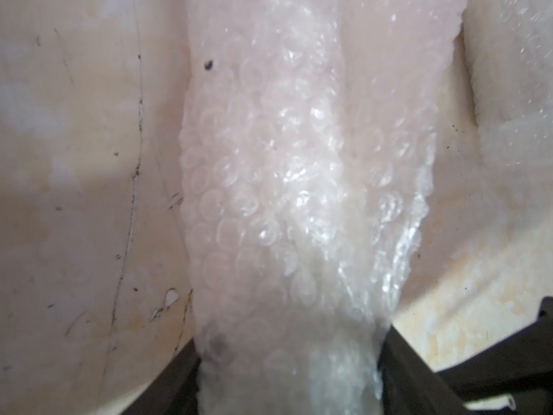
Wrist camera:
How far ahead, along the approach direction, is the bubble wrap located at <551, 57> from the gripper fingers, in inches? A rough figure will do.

5

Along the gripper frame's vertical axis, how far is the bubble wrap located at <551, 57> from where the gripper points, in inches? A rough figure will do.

4 up

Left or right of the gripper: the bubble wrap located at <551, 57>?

right

